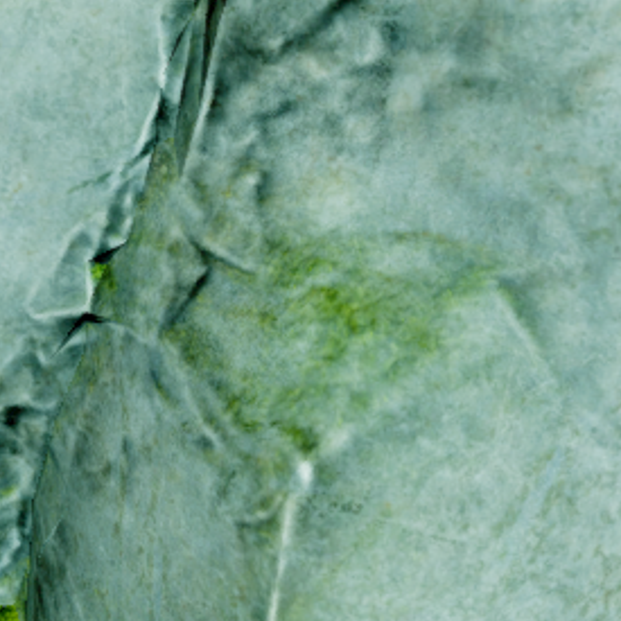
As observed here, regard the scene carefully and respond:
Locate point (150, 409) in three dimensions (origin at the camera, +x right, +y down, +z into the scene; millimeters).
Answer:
(-217, 127, 990)

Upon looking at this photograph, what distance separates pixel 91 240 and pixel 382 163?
1.40 feet

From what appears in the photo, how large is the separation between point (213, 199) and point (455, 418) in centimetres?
37

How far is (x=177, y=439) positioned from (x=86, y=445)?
0.20 meters

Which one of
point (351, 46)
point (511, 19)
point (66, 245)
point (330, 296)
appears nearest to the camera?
point (511, 19)

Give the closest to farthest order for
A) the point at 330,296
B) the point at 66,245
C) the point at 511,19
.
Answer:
the point at 511,19 < the point at 330,296 < the point at 66,245

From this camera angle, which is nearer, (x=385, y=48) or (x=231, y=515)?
(x=385, y=48)

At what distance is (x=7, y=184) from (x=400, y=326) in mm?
561

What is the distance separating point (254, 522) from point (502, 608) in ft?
0.96

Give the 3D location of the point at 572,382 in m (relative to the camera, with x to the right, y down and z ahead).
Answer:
(0.28, 0.07, 0.92)

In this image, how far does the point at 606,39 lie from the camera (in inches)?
30.6

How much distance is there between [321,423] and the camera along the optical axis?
86 cm

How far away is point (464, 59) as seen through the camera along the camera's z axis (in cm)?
80

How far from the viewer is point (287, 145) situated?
889mm

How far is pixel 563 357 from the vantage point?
914 mm

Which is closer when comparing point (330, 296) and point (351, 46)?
point (351, 46)

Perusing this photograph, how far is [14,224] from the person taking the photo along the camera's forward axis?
98 cm

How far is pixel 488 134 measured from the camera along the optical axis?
84 centimetres

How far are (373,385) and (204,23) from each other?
0.49 metres

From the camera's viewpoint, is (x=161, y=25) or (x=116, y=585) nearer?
(x=161, y=25)

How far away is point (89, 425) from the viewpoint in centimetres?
107

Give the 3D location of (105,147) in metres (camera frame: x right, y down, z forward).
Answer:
(-0.28, -0.22, 0.96)

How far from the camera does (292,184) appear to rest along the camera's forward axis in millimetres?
897
